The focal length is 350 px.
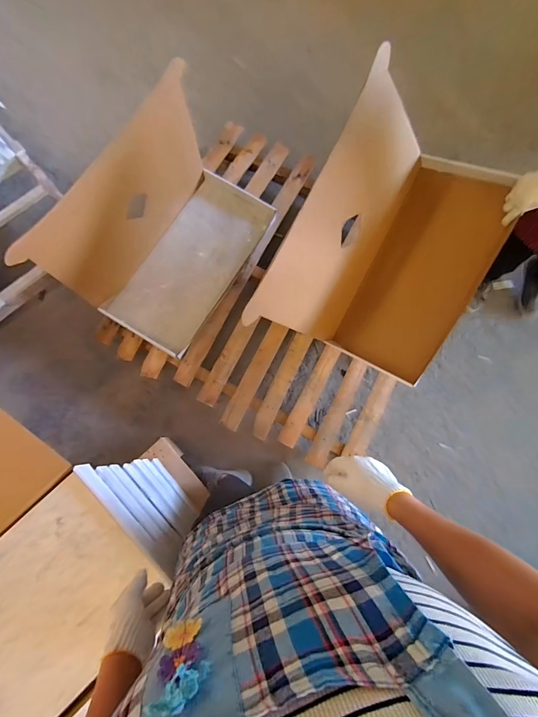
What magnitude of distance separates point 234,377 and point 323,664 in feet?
3.37

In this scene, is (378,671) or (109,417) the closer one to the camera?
(378,671)

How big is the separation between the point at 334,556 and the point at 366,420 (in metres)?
0.93

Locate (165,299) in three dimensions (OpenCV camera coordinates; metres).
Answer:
(-0.357, -0.203, 1.208)

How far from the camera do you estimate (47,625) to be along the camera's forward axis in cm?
64.6

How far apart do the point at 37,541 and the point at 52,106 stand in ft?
7.62

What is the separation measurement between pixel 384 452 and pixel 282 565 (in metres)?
1.10

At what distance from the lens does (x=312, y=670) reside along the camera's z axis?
0.573ft

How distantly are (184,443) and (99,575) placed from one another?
0.60 metres

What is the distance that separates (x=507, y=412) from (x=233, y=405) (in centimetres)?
101.1

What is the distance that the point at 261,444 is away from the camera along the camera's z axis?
46.38 inches

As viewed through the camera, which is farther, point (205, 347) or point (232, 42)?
point (232, 42)

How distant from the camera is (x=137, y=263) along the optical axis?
3.955ft

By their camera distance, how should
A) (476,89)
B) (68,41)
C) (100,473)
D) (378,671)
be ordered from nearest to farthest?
(378,671)
(100,473)
(476,89)
(68,41)

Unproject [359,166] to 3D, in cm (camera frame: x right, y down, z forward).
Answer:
(23.0, -48.6, 88.7)

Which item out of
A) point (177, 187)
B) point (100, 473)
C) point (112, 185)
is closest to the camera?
point (100, 473)

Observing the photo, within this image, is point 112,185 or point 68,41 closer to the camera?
point 112,185

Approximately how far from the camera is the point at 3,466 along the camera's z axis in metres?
1.00

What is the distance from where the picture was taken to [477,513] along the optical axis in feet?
4.11

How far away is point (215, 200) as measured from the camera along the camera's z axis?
1307 millimetres

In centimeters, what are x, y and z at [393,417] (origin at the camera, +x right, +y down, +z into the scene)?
(47.0, 22.1, 131.8)

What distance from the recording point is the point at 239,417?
1157mm

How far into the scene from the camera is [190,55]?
1.90 m
